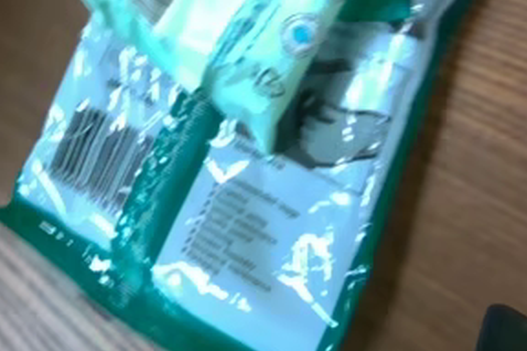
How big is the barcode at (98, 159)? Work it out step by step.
True span: about 2.9 cm
Edges: (82, 191), (117, 123)
Span in the image = sqrt((117 - 82)^2 + (191 - 123)^2) = 76 px
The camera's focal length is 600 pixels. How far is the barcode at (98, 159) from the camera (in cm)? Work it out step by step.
Depth = focal length * true span / span in the image = 600 * 2.9 / 76 = 22.9 cm
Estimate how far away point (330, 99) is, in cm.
18.2
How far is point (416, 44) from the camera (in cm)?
16.8
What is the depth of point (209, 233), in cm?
19.6
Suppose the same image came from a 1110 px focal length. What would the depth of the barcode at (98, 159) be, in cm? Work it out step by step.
Depth = focal length * true span / span in the image = 1110 * 2.9 / 76 = 42.4 cm
